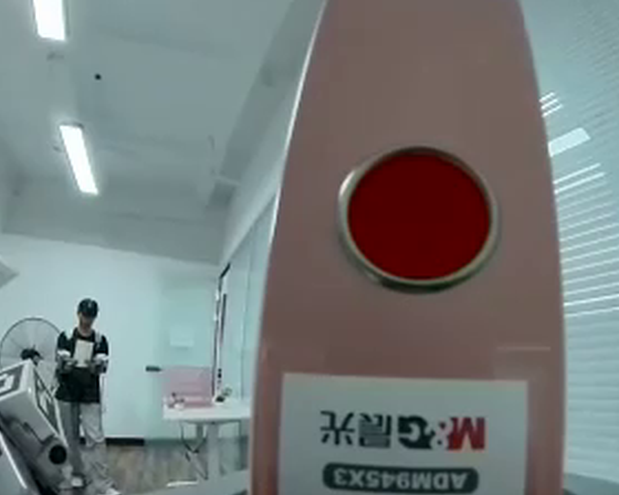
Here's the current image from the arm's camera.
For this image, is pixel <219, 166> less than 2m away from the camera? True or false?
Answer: False.
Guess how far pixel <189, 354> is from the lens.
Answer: 4.236m.
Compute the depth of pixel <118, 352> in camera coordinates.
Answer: 4.096m.
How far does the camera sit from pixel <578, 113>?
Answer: 0.534m.
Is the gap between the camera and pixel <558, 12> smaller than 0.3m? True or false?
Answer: False.
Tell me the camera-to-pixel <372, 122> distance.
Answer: 0.088m.
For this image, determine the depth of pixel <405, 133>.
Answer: 0.084m.
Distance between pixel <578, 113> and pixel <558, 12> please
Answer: 0.338m.
